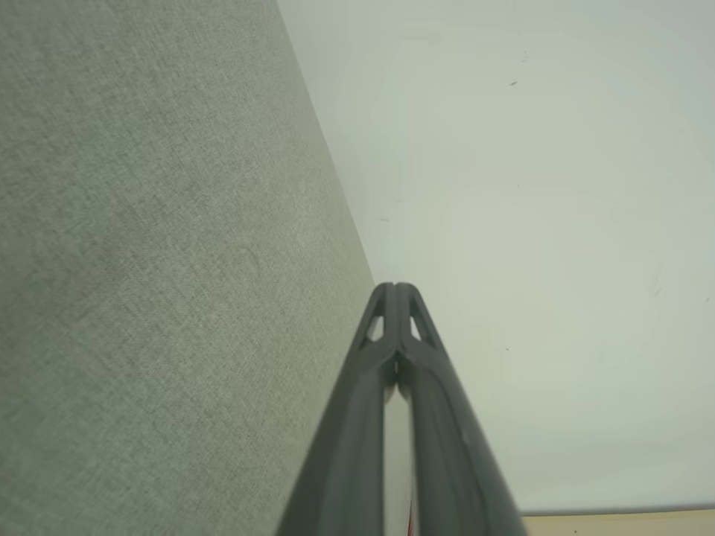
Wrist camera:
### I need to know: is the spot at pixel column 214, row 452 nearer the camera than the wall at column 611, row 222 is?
Yes

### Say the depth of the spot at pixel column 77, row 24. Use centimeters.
14.5 cm

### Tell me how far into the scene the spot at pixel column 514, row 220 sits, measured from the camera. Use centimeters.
63.1 cm

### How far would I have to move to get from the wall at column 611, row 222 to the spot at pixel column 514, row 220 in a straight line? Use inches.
6.5 in

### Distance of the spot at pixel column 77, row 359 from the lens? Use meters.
0.130 m

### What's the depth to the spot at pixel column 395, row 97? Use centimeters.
55.8 cm

